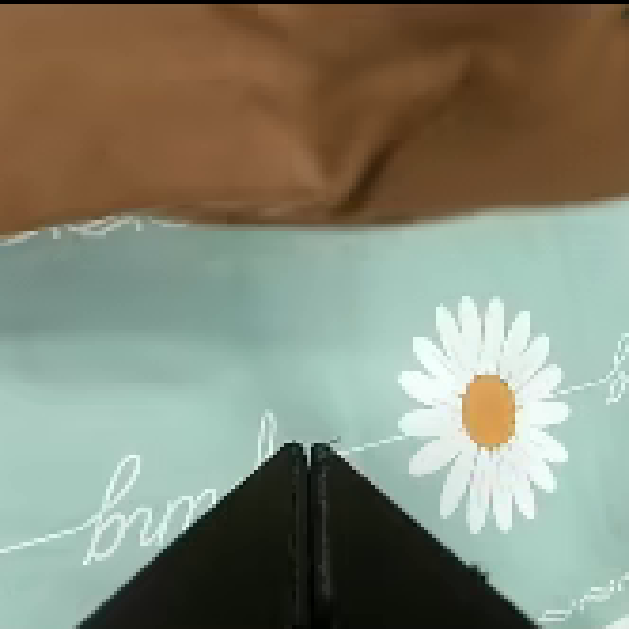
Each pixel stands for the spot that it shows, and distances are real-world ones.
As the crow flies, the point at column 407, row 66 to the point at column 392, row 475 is 20 centimeters.
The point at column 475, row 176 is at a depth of 48 centimeters.
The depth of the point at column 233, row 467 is 38 centimeters.
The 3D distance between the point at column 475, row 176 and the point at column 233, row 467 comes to 20 centimeters.
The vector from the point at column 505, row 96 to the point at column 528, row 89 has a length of 2 centimeters.
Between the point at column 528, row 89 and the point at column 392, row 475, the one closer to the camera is the point at column 392, row 475.
